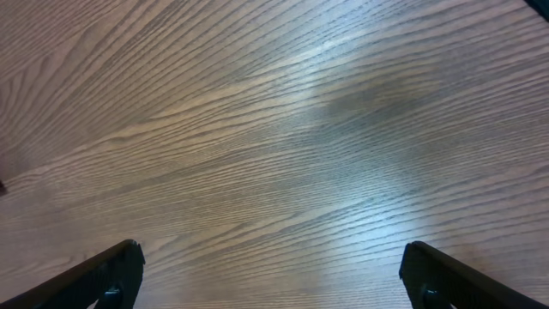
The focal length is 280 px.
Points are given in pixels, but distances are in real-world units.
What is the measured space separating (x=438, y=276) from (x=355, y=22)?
0.227 meters

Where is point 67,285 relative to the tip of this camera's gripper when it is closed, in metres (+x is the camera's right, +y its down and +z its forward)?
(-0.046, -0.005, -0.033)

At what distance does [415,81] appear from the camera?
24.6 centimetres

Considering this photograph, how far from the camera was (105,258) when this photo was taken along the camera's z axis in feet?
0.247

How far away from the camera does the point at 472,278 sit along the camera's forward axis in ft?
0.214

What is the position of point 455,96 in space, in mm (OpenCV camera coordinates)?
(160, -50, 242)

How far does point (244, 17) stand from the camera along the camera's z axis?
26.9 centimetres

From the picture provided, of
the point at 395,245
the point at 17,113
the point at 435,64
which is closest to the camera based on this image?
the point at 435,64

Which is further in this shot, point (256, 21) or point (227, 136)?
point (227, 136)

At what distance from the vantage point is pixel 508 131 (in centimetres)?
23.9

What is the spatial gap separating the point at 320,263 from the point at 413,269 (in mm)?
273

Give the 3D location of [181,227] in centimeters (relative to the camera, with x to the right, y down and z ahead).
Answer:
(-12.6, 10.3, 38.8)

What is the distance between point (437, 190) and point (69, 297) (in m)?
0.297

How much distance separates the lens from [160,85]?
32.0 centimetres

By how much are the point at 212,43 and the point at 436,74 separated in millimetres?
214

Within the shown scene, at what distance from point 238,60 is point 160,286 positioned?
0.379 metres

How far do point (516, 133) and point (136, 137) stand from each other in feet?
1.324

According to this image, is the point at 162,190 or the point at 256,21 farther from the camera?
the point at 162,190

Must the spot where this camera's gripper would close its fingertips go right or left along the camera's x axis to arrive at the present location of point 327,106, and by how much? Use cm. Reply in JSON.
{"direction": "right", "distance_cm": 5.5}

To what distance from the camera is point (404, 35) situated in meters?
0.237

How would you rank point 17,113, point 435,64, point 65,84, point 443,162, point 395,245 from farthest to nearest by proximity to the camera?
point 17,113 > point 65,84 > point 395,245 > point 443,162 > point 435,64

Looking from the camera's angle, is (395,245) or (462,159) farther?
(395,245)

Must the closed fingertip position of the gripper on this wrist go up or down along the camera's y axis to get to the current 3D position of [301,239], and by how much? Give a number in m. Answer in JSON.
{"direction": "down", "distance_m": 0.071}

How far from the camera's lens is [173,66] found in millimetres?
308

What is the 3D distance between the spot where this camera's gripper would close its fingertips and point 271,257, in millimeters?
284

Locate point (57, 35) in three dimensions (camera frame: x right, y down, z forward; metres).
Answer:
(-0.264, -0.144, 0.338)

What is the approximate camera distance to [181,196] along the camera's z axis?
36.9 cm
